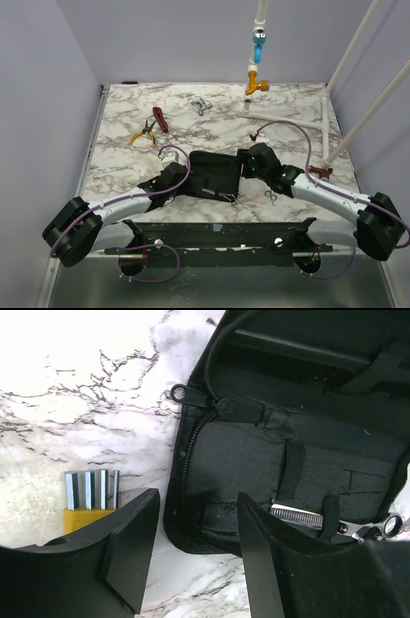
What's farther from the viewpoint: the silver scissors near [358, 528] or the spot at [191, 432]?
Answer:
The silver scissors near [358, 528]
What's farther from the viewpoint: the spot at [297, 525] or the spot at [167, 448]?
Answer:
The spot at [297, 525]
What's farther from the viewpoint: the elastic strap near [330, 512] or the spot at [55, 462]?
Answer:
The elastic strap near [330, 512]
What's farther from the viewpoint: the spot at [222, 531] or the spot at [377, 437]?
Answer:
The spot at [377, 437]
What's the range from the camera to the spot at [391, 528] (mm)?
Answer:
228 mm
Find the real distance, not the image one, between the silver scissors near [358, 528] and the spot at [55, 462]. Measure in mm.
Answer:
233 mm
